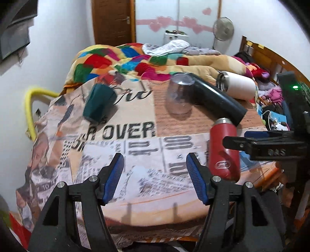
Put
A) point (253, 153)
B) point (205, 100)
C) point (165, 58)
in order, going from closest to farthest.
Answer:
point (253, 153) < point (205, 100) < point (165, 58)

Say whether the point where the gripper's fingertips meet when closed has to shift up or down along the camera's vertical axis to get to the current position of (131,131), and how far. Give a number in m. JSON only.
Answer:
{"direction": "up", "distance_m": 0.022}

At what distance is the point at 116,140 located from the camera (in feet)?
0.808

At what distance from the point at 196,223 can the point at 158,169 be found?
12.9cm

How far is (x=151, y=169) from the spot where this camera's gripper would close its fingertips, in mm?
88

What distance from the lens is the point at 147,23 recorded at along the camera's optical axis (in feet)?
4.720

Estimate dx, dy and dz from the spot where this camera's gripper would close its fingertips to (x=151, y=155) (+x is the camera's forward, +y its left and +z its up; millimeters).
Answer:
(92, 8, -24)

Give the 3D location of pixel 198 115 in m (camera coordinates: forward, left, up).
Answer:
(0.289, -0.108, 0.025)

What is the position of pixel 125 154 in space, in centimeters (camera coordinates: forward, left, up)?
(22.4, 6.0, -5.9)

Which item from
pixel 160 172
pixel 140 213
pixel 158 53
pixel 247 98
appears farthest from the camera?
pixel 158 53

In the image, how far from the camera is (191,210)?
6.13 inches

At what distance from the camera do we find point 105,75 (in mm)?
475

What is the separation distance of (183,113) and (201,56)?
0.599m

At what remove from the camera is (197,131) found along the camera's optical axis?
0.258m

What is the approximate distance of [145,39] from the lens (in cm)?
166.8

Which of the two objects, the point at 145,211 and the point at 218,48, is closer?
the point at 145,211

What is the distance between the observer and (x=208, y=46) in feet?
5.689

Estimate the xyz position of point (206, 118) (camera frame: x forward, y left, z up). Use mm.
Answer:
(281, -130, 15)

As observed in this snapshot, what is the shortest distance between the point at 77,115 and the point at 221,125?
1.702 ft

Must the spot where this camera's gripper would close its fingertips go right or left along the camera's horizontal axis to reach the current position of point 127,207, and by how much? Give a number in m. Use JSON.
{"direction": "left", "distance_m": 0.047}

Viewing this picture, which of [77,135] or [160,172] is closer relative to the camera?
[160,172]

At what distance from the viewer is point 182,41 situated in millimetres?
896

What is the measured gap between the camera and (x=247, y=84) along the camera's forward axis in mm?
278

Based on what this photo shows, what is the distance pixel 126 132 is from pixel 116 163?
17.0cm

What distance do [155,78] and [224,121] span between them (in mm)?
442

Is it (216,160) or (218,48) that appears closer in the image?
(216,160)

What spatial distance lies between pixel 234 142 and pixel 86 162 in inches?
10.55
